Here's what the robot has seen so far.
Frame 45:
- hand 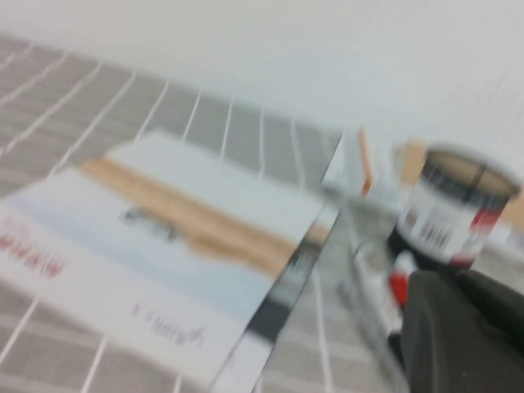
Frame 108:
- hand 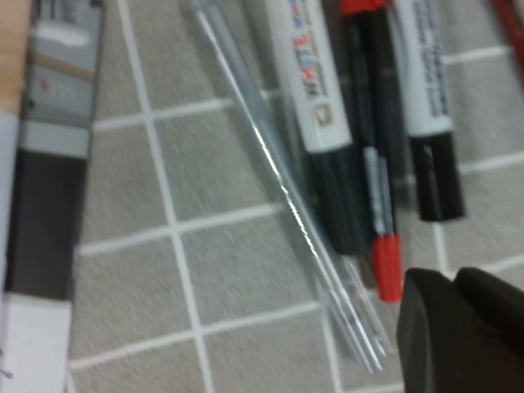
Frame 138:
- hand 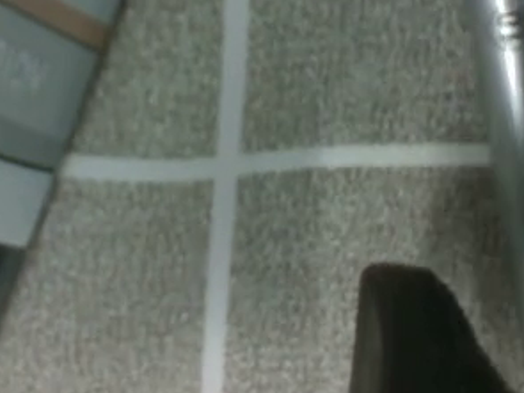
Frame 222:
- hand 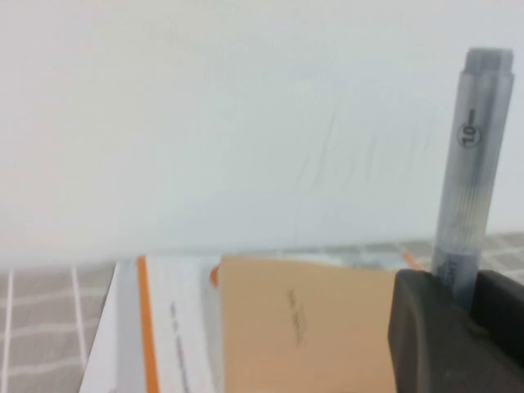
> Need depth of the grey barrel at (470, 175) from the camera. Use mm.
about 109 millimeters
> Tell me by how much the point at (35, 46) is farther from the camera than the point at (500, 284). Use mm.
about 254 millimeters
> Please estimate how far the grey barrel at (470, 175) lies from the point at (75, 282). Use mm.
about 387 millimeters
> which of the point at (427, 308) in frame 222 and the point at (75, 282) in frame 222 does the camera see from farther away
the point at (75, 282) in frame 222
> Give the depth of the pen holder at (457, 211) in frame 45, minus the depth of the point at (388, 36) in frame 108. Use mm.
276 millimeters
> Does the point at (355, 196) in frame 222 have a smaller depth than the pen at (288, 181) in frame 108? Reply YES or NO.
NO
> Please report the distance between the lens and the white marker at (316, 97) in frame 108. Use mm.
about 161 millimeters
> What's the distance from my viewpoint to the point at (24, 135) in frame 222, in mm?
about 386 millimeters
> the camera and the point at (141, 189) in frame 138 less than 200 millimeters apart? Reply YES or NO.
YES
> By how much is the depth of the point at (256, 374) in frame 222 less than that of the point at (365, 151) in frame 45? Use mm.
356 millimeters
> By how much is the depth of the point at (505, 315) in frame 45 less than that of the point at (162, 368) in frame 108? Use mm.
90 millimeters
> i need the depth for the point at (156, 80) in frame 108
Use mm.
about 166 millimeters
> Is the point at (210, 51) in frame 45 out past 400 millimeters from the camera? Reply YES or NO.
YES
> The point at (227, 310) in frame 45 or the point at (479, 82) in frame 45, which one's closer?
the point at (227, 310) in frame 45
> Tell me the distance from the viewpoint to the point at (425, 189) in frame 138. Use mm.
about 130 millimeters
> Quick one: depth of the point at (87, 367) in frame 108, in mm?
about 178 millimeters
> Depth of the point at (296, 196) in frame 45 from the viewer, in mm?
about 542 millimeters
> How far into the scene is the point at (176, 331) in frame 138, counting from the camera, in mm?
about 130 millimeters
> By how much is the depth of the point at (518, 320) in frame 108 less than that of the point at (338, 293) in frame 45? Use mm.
320 millimeters
